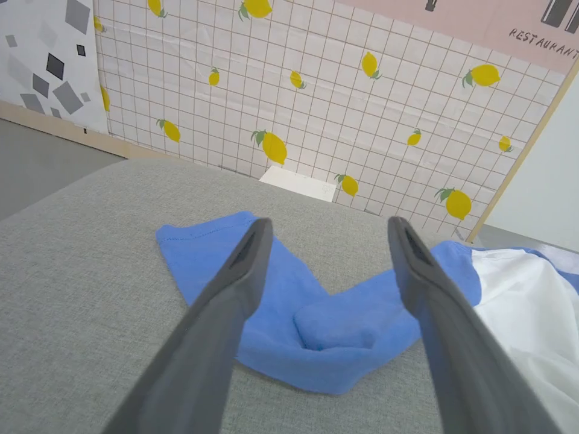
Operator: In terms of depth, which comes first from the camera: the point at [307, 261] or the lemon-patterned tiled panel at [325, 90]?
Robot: the point at [307, 261]
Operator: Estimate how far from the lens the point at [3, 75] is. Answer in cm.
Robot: 103.4 cm
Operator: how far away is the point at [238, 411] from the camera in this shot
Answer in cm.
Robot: 18.8 cm
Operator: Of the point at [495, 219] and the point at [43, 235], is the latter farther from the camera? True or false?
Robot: false
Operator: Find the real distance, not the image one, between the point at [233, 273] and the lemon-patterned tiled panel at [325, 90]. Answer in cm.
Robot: 79.8 cm
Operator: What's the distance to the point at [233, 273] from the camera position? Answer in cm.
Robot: 9.1 cm
